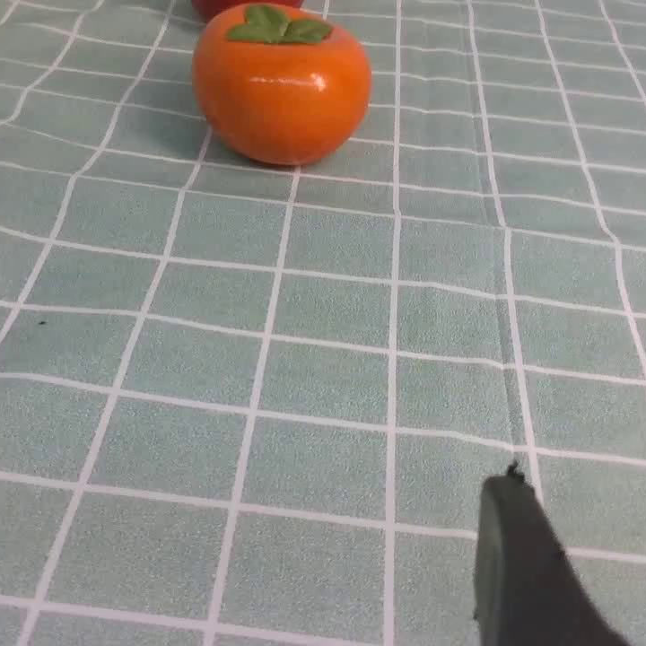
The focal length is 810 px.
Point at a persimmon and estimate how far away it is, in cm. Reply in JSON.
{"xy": [282, 68], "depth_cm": 35.4}
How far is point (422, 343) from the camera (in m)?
0.31
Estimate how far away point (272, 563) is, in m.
0.23
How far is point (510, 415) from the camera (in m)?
0.28
